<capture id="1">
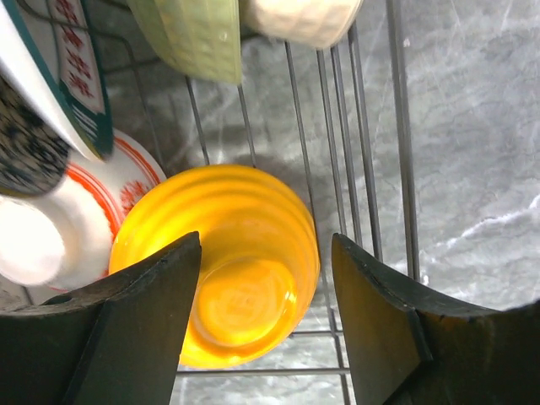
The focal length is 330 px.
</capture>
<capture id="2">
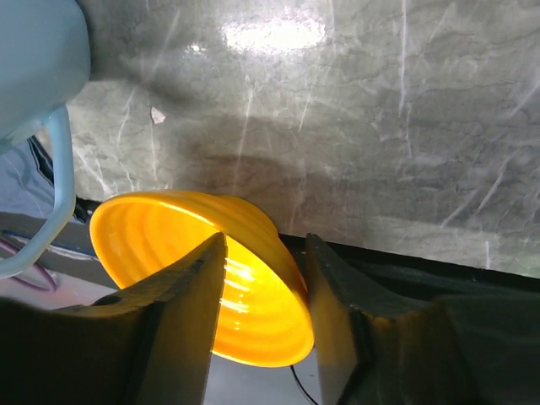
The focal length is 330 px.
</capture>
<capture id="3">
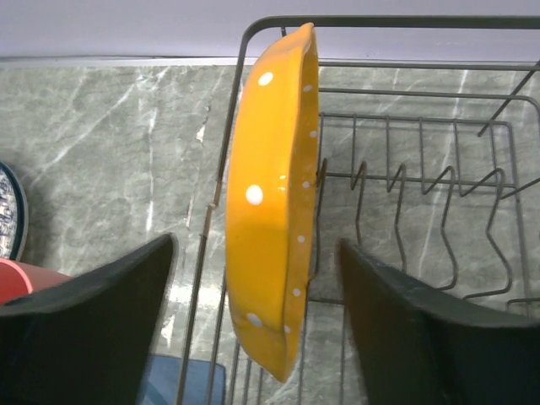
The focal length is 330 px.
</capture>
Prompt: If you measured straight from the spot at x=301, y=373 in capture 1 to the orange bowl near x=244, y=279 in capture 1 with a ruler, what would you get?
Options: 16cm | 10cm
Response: 16cm

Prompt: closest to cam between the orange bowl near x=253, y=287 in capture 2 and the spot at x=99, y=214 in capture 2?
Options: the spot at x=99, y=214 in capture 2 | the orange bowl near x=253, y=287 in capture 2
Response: the spot at x=99, y=214 in capture 2

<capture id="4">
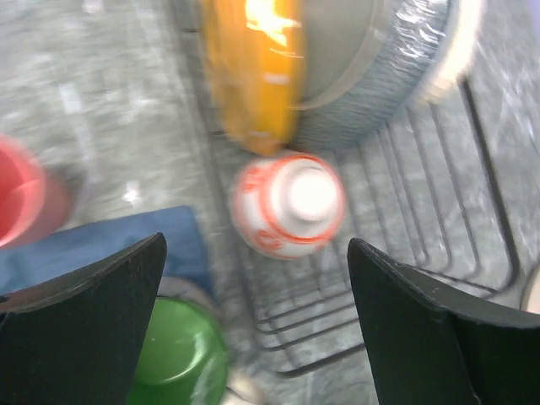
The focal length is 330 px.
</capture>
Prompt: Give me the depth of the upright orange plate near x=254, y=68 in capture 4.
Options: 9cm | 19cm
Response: 19cm

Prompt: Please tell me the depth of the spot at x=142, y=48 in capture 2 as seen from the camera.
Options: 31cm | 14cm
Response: 14cm

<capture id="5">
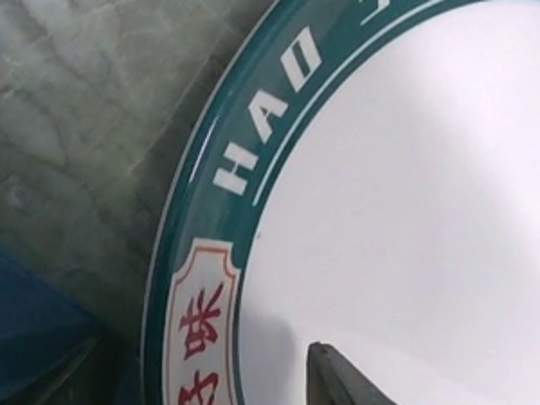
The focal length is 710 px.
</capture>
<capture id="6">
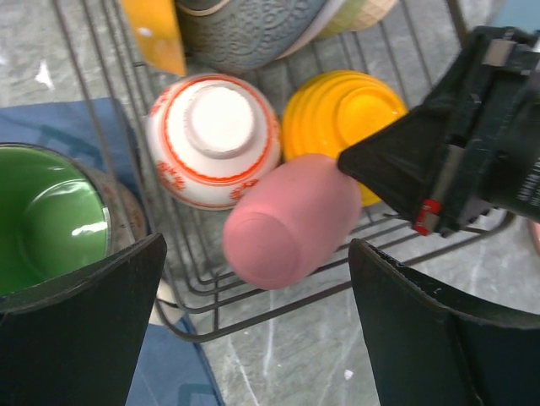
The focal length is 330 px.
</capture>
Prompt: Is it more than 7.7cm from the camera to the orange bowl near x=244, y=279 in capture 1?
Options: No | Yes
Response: Yes

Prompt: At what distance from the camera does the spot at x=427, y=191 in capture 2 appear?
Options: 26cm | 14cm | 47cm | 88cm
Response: 14cm

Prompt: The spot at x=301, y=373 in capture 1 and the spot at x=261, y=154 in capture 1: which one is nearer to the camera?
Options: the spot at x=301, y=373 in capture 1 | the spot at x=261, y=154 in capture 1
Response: the spot at x=261, y=154 in capture 1

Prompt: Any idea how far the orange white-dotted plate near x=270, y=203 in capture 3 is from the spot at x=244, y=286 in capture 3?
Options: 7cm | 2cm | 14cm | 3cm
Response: 3cm

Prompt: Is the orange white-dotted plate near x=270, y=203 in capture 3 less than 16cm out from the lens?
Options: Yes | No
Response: Yes

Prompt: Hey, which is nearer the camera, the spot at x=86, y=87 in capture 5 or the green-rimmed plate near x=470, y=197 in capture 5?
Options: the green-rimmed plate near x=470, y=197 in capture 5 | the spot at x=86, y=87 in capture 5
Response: the spot at x=86, y=87 in capture 5

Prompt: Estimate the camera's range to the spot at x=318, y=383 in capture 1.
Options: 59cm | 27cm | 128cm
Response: 27cm

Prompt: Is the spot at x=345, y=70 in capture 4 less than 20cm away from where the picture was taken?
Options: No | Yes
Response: No

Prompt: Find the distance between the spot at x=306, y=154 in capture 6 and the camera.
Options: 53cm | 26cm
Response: 26cm

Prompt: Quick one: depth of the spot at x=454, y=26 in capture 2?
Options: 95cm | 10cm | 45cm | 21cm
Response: 10cm

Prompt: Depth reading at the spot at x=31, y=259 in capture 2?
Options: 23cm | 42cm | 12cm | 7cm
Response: 12cm

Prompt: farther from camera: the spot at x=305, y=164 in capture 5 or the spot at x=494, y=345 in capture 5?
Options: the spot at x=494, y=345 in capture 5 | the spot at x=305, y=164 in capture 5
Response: the spot at x=494, y=345 in capture 5

